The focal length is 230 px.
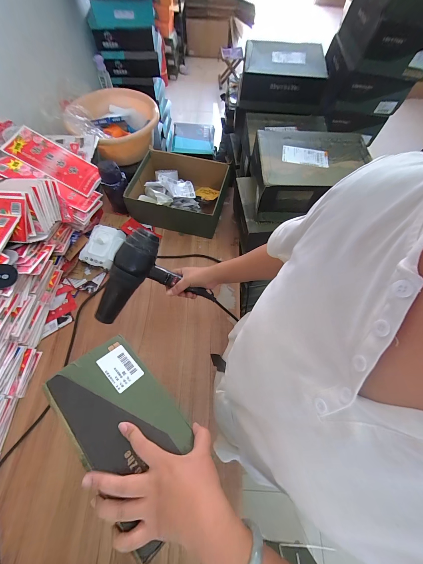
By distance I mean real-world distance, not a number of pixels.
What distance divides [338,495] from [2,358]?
730 mm

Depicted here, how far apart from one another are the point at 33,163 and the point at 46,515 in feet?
3.214

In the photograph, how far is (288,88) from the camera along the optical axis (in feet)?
2.988

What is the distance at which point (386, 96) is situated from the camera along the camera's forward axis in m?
0.878

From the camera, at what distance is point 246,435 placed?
1.001ft

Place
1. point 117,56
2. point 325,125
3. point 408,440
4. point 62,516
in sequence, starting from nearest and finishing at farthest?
1. point 408,440
2. point 62,516
3. point 325,125
4. point 117,56

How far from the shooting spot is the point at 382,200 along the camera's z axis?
0.207m

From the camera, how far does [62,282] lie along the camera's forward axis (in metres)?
0.741

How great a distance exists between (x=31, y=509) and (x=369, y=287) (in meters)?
0.838

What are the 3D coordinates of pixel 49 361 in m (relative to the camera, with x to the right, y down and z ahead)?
(-0.478, 0.235, 0.666)

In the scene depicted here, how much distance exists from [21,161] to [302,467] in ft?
3.413

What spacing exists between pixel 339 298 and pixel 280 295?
0.073m

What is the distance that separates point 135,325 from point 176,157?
0.635 m

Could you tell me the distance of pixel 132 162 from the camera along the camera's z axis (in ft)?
3.724

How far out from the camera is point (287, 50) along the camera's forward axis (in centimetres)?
92.3

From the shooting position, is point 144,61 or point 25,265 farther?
point 144,61

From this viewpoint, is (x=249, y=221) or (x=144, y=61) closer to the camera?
(x=249, y=221)

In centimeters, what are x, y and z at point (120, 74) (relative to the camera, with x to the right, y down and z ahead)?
(-59.0, -135.2, 146.6)

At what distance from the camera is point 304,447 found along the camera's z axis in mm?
211

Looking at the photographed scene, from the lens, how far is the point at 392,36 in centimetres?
71.6

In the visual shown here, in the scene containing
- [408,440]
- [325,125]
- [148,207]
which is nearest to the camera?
[408,440]

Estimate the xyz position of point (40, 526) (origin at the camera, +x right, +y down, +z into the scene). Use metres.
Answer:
(-0.392, 0.561, 0.517)

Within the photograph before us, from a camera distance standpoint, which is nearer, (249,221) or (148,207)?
(249,221)
